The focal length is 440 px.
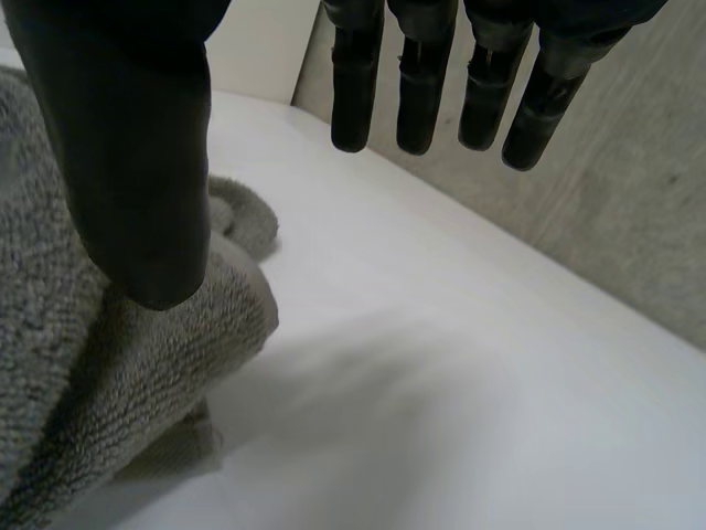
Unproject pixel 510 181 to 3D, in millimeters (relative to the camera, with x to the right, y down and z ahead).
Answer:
(232, -115, 625)

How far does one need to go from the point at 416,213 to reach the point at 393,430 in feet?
1.177

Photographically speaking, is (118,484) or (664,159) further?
(664,159)

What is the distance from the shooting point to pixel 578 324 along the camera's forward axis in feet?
1.404

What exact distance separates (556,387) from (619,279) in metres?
0.304

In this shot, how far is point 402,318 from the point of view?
1.048 ft

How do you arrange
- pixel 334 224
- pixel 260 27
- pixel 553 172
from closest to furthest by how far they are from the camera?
pixel 334 224, pixel 553 172, pixel 260 27

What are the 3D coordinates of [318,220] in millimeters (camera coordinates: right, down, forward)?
(-29, -39, 416)

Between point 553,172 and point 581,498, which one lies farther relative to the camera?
point 553,172

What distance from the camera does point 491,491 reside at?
0.701ft

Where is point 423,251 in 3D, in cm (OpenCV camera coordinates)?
(7.5, -1.0, 44.3)

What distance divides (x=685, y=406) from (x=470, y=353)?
0.210 meters

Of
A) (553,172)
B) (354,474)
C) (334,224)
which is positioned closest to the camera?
(354,474)

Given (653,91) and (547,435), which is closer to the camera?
(547,435)

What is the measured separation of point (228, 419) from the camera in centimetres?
19.4

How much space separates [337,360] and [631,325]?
0.395 m

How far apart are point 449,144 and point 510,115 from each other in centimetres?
10.1

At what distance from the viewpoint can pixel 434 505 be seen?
0.194 meters

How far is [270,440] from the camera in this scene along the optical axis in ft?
0.629

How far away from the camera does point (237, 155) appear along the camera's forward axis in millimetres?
495

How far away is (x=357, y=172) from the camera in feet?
2.008

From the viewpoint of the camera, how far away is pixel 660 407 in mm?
345

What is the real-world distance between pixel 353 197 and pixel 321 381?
31.2 cm
